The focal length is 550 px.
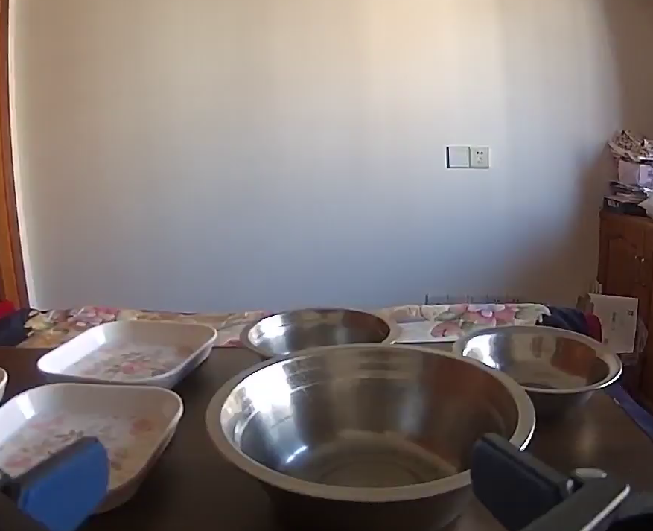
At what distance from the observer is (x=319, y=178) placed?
216.7 centimetres

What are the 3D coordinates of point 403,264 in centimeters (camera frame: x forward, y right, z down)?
(221.8, 31.3, -0.8)

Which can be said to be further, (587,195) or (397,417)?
(587,195)

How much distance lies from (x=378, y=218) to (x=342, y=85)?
555 millimetres

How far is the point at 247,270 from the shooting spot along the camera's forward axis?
88.39 inches

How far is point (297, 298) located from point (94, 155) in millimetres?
1074

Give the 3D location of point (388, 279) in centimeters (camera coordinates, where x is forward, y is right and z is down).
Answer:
(223.2, 25.4, 5.6)

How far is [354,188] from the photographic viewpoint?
2169 millimetres

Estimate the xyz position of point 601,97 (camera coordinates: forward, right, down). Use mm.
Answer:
(2047, 1174, -730)

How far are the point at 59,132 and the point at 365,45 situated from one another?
136.3 centimetres

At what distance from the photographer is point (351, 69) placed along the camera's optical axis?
2.083 m

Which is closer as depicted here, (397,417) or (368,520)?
(368,520)

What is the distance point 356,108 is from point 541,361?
1833mm

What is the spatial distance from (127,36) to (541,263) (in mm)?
1997

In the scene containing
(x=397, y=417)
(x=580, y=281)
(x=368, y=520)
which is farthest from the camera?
(x=580, y=281)

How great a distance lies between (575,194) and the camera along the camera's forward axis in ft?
6.991

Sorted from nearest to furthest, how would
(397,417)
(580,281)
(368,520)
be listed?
(368,520)
(397,417)
(580,281)

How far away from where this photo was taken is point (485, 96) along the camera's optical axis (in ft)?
6.819

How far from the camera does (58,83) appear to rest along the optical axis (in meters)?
2.114

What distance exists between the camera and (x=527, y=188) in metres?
2.139

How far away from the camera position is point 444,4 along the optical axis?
201.4 centimetres

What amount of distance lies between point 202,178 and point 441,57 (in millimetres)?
1089
